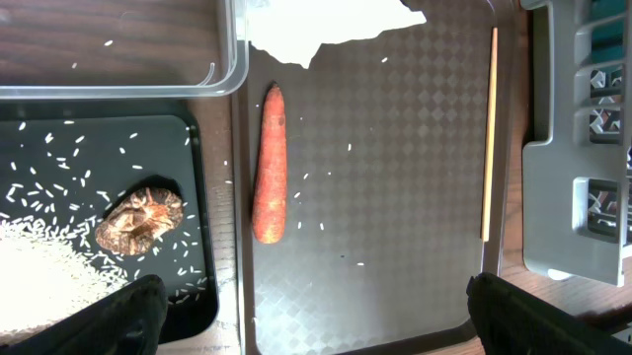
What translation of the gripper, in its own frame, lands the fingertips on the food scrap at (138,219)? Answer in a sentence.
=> The TCP reaches the food scrap at (138,219) after a tool-frame translation of 14.2 centimetres left, 6.7 centimetres down and 14.0 centimetres forward.
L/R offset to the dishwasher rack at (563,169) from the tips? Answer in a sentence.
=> The lateral move that lines the hand up with the dishwasher rack at (563,169) is 26.6 centimetres right.
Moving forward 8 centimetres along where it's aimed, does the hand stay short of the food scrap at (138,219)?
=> yes
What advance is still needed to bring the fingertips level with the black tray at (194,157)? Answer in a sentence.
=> The gripper's remaining advance to be level with the black tray at (194,157) is 18.1 centimetres.
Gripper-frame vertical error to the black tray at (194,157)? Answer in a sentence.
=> The up/down move of the end effector in its own frame that lines it up with the black tray at (194,157) is 3.1 centimetres down.
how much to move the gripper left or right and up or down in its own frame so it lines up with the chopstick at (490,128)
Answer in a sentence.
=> To center the chopstick at (490,128) on the tool axis, the gripper moves 19.4 centimetres right and 3.8 centimetres down.
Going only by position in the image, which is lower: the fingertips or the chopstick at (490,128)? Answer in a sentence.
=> The fingertips are lower in the image.
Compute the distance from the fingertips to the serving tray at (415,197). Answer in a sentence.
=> The gap from the gripper tips to the serving tray at (415,197) is around 27.1 centimetres.
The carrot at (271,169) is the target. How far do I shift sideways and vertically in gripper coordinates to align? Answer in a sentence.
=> The alignment correction needed for the carrot at (271,169) in the gripper frame is 4.2 centimetres left and 4.2 centimetres down.
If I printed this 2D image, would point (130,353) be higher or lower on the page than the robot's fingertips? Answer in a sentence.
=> In the 2D image, point (130,353) appears lower than the robot's fingertips.
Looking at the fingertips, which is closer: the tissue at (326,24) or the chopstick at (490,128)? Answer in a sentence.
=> Weighing the tissue at (326,24) against the chopstick at (490,128), the one closer to the hand is the tissue.
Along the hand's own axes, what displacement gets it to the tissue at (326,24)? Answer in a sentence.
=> The hand-frame displacement from the fingertips to the tissue at (326,24) is 0.5 centimetres right, 7.0 centimetres up and 22.4 centimetres forward.
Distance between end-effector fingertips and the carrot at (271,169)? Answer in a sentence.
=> Right now, the carrot at (271,169) is 19.1 centimetres from the gripper tips.
